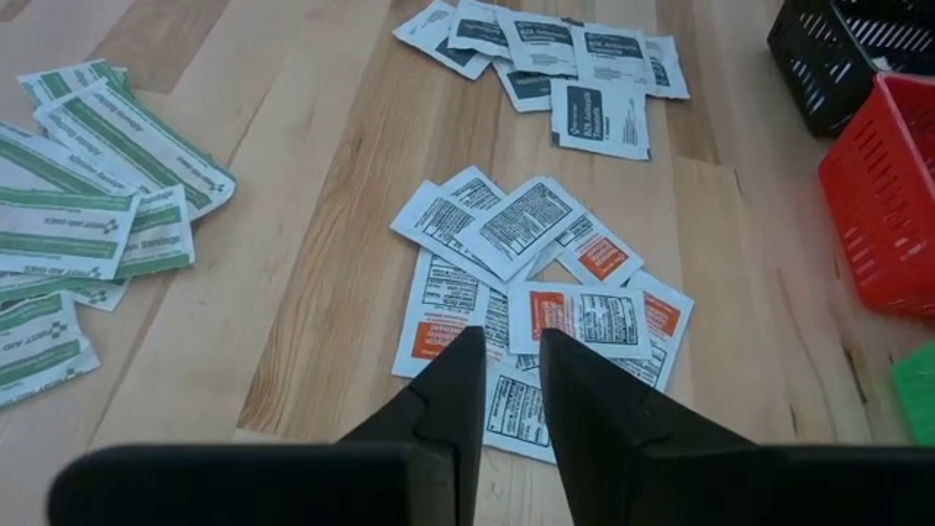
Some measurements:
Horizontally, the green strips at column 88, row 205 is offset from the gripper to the left.
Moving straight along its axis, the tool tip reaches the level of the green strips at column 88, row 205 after 8.7 cm.
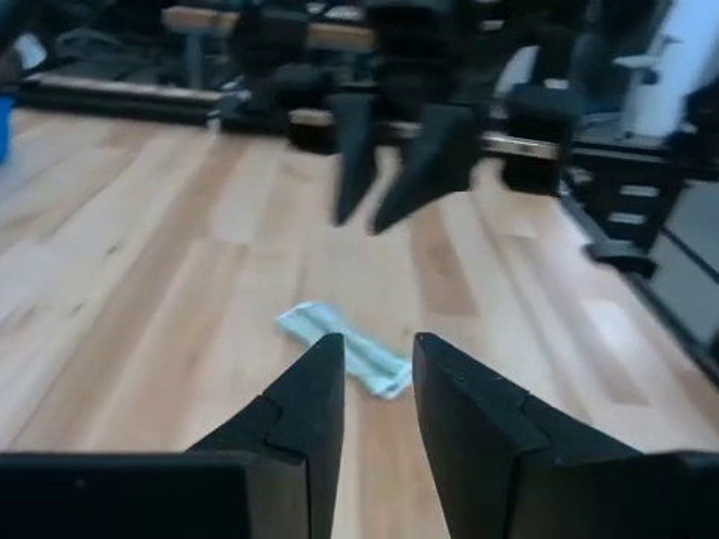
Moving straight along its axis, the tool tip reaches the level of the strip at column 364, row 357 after 15.9 cm.
